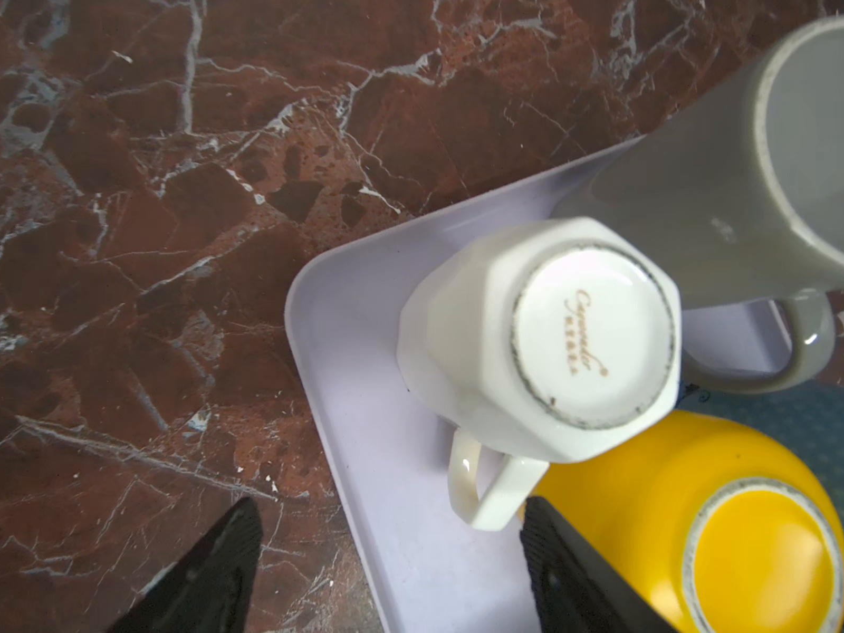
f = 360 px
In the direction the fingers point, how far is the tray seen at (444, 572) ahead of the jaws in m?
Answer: Around 0.051 metres to go.
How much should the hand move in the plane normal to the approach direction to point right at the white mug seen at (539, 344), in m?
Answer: Move 0.040 metres right and 0.040 metres up.
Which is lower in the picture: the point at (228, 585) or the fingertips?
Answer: The point at (228, 585) is lower in the picture.
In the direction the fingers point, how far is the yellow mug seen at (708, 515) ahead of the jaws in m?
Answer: Around 0.007 metres to go.
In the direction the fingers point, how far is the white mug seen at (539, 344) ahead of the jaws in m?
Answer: Around 0.018 metres to go.
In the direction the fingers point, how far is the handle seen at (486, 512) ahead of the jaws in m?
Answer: Around 0.030 metres to go.
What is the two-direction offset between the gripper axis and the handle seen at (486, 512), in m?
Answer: Go 0.038 metres right and 0.039 metres down.
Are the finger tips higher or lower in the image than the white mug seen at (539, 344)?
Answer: The finger tips are lower in the image.
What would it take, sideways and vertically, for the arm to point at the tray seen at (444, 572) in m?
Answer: It needs 0.030 metres right and 0.114 metres down.
